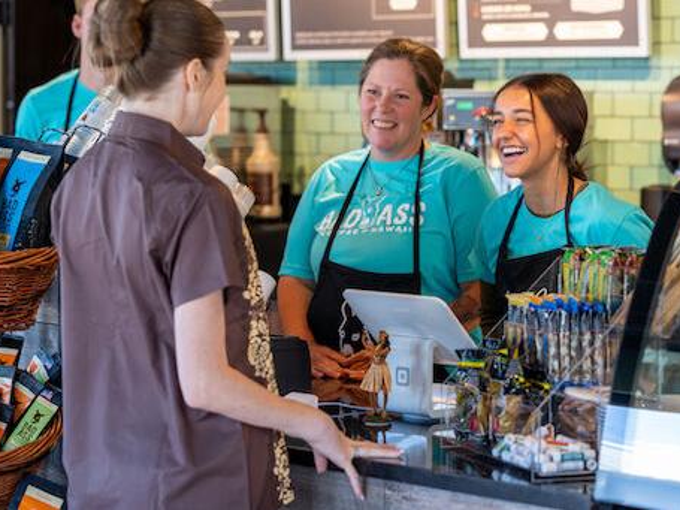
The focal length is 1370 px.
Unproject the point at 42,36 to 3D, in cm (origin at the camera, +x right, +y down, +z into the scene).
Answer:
(-149, -109, 691)

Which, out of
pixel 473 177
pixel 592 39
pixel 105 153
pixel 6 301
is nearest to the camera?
pixel 105 153

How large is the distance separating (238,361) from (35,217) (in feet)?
2.47

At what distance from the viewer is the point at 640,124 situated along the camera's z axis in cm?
667

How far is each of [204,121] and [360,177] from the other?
166 centimetres

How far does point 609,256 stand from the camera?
9.01ft

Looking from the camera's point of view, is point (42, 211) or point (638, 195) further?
point (638, 195)

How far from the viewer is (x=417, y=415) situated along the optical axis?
9.35 feet

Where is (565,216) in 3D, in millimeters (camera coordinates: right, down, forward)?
(574, -99, 3483)

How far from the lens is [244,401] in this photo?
220 centimetres

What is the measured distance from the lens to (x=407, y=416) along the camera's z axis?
2859mm

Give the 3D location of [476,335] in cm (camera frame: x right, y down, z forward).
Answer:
(36, 21, 363)

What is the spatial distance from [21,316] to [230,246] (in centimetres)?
81

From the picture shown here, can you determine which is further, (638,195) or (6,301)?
(638,195)

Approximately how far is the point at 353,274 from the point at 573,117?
75cm

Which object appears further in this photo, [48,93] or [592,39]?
[592,39]

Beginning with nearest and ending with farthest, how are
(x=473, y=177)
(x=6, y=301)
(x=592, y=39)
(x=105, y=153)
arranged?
1. (x=105, y=153)
2. (x=6, y=301)
3. (x=473, y=177)
4. (x=592, y=39)

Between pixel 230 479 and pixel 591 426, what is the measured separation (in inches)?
25.1

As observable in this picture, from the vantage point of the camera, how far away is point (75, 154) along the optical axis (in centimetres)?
296

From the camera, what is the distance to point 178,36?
2201 mm

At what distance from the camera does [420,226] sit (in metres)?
3.83

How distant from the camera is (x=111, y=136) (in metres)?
2.27

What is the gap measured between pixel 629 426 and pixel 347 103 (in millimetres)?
5406
